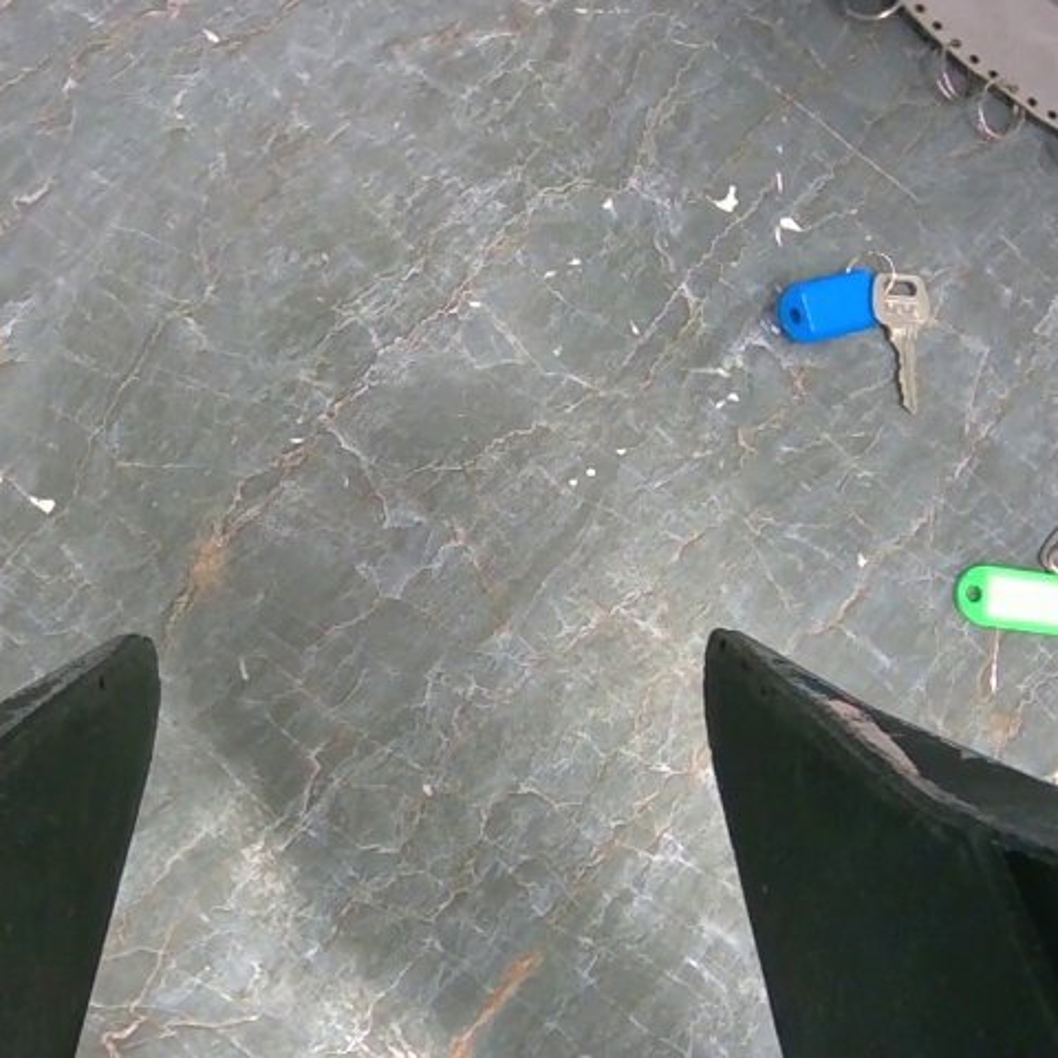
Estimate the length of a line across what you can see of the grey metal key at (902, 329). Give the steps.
True size ≈ 5.0 cm
Endpoints: (902, 274), (902, 404)
Size in the image = 404 − 274 = 130 px
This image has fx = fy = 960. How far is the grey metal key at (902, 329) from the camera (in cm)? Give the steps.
Distance from the camera = focal length × true size / size in the image = 960 × 5.0 / 130 = 36.9 cm
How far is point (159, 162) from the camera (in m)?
0.33
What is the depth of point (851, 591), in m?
0.34
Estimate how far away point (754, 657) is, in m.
0.13
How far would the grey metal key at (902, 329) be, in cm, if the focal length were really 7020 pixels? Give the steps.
Distance from the camera = focal length × true size / size in the image = 7020 × 5.0 / 130 = 270.0 cm
